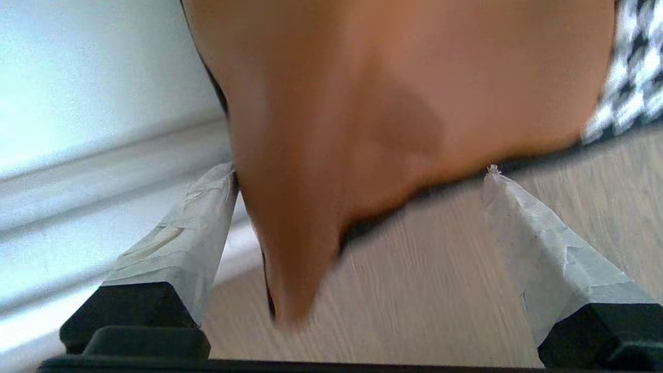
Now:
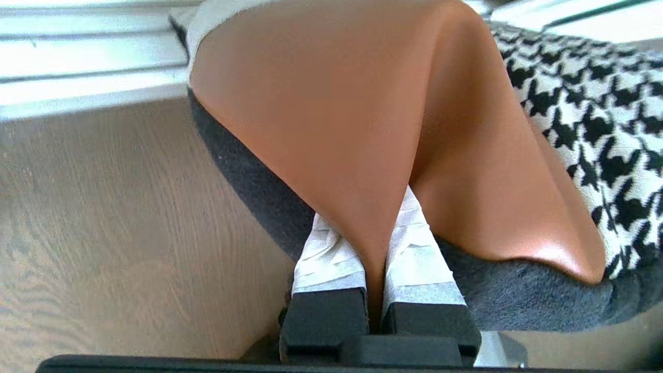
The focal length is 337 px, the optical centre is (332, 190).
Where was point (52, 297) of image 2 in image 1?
out of view
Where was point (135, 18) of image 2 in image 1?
[176, 136]
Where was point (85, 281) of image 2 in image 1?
out of view
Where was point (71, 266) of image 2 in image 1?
out of view
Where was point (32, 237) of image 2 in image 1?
out of view
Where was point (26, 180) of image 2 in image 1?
out of view
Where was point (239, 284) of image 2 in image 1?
out of view
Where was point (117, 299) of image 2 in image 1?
out of view
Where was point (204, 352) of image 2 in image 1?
out of view
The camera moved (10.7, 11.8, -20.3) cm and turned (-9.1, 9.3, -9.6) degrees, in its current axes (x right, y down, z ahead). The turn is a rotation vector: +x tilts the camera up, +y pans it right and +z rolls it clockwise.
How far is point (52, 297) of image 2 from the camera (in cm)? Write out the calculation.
Same point in image 1: out of view, so can't triangulate
Depth ≈ 46.4 cm
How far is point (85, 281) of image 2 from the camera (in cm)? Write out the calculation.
Same point in image 1: out of view, so can't triangulate
Depth ≈ 47.9 cm
